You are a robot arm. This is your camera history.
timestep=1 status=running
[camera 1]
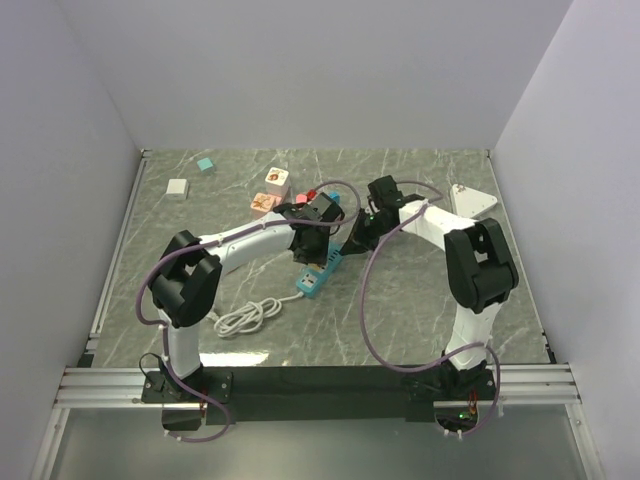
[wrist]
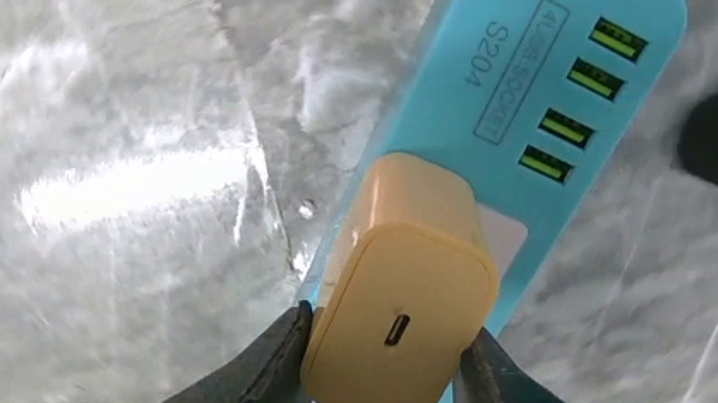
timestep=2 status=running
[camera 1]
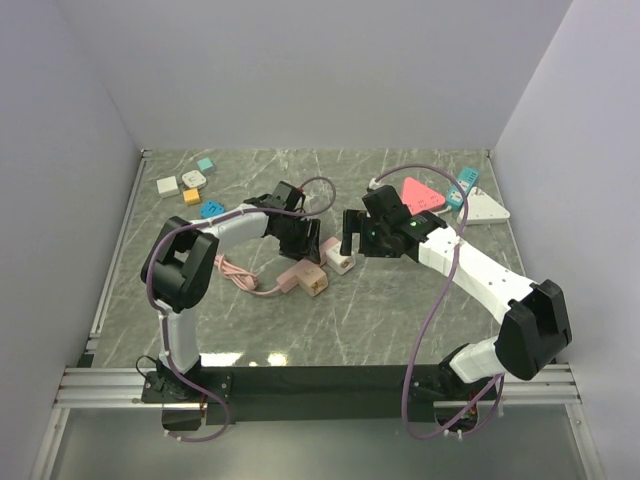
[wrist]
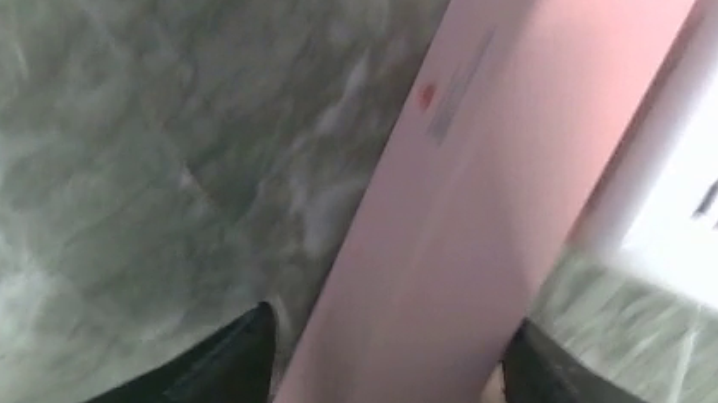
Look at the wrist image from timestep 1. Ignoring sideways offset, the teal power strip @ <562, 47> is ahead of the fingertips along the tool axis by 0.04m.
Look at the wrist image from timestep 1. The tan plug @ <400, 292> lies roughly 0.03m from the fingertips.
